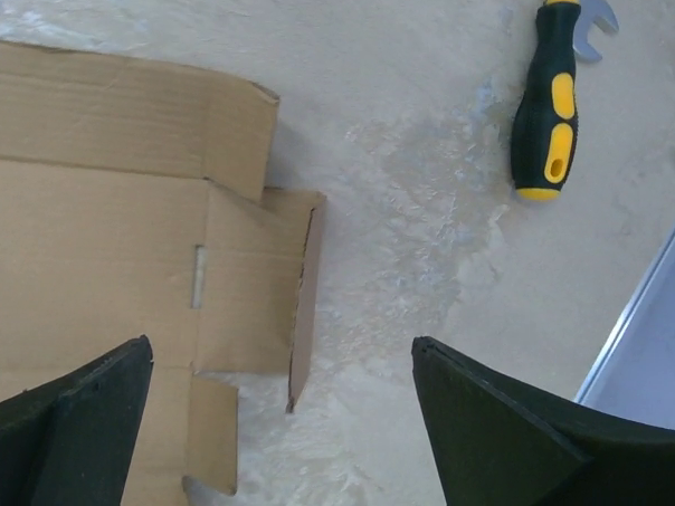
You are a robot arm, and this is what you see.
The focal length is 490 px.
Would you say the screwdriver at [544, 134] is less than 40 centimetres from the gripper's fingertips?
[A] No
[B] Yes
[B] Yes
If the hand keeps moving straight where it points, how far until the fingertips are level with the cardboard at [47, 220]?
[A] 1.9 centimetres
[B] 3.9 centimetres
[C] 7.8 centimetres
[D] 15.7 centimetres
[C] 7.8 centimetres
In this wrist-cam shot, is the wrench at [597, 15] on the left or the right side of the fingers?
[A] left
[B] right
[B] right
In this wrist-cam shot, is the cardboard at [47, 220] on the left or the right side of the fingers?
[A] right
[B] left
[B] left
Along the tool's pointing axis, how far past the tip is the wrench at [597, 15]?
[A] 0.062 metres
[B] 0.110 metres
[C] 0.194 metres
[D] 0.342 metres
[C] 0.194 metres
